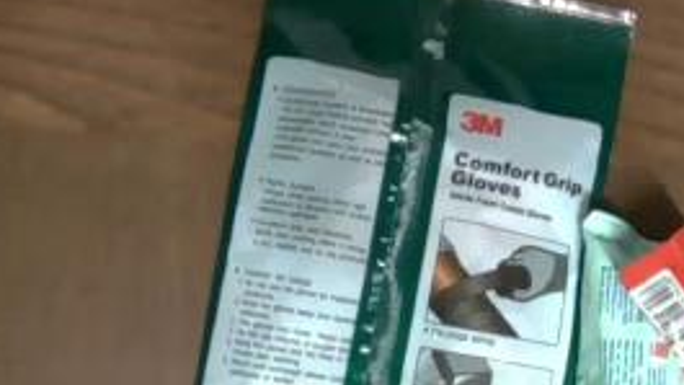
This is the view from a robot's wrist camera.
Query: Is the spot at column 130, row 42 or is the spot at column 649, row 360 the farther one from the camera?
Result: spot at column 130, row 42
Query: Roughly how far is the spot at column 135, row 45 from the spot at column 587, row 280 in the actual scene? (in millimeters) Just the number.
Result: 189
Query: distance camera the spot at column 50, row 208
(in millimeters) Just the number.
Result: 316
Query: distance camera the spot at column 587, row 280
(in millimeters) Just the number.
Result: 299
Query: So how far is the spot at column 649, row 360 from the spot at column 489, row 78? (in millimeters) Just the number.
Result: 118
Query: How far does the camera sit from the spot at column 489, row 78? (in millimeters) Just the number.
Result: 317
Query: At what distance from the camera does the spot at column 197, row 47 appear? (in millimeters) Just the number.
Result: 328
